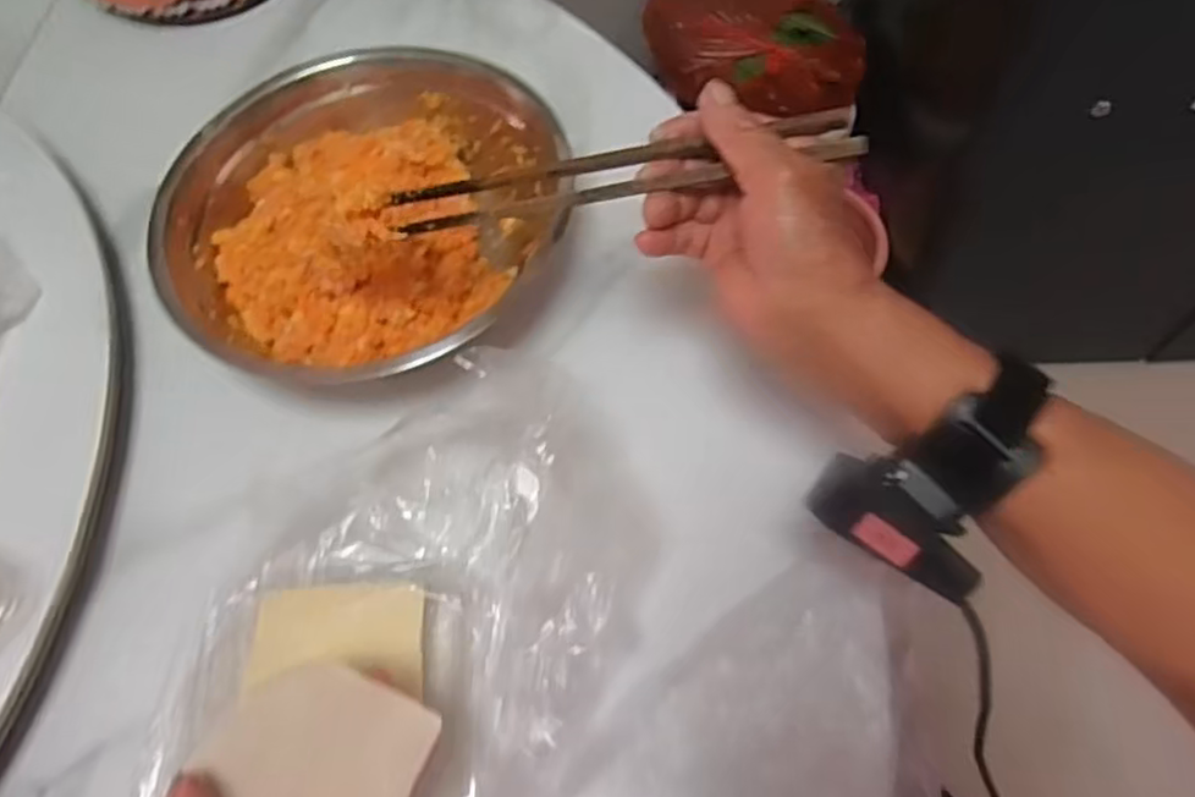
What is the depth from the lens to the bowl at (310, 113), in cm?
48.6
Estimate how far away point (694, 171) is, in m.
0.36
